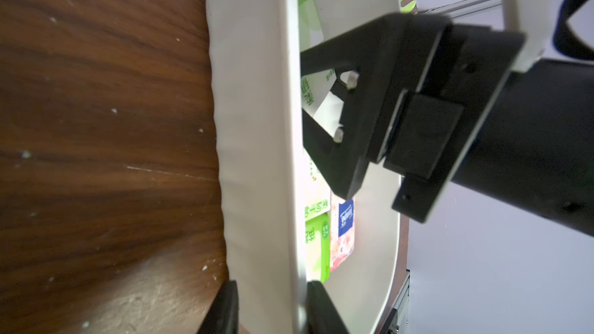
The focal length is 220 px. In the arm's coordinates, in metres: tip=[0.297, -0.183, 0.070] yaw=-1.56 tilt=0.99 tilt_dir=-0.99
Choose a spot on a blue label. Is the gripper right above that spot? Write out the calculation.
Blue label: at (346, 208)
Spot straight below the gripper: (277, 281)
Error right in the picture ~ 0.116 m
Error up in the picture ~ 0.006 m
Picture right, in the arm's axes = (cos(yaw), sin(yaw)) = (cos(-1.56), sin(-1.56)) = (0.011, -1.000)
Picture up, in the arm's axes = (-sin(yaw), cos(yaw)) = (1.000, 0.011)
Move = error right * picture right + error up * picture up = 0.116 * (0.011, -1.000) + 0.006 * (1.000, 0.011) = (0.007, -0.116) m
New position = tip + move = (0.297, -0.183) + (0.007, -0.116) = (0.304, -0.299) m
Distance to move = sqrt(0.007**2 + (-0.116)**2) = 0.116 m
Lined up (within 0.02 m)? 0.116 >= 0.02, so no
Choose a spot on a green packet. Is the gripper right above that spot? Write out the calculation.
Green packet: at (317, 226)
Spot straight below the gripper: (277, 281)
Error right in the picture ~ 0.068 m
Error up in the picture ~ 0.002 m
Picture right, in the arm's axes = (cos(yaw), sin(yaw)) = (cos(-1.56), sin(-1.56)) = (0.011, -1.000)
Picture up, in the arm's axes = (-sin(yaw), cos(yaw)) = (1.000, 0.011)
Move = error right * picture right + error up * picture up = 0.068 * (0.011, -1.000) + 0.002 * (1.000, 0.011) = (0.003, -0.068) m
New position = tip + move = (0.297, -0.183) + (0.003, -0.068) = (0.300, -0.251) m
Distance to move = sqrt(0.003**2 + (-0.068)**2) = 0.068 m
Lined up (within 0.02 m)? 0.068 >= 0.02, so no
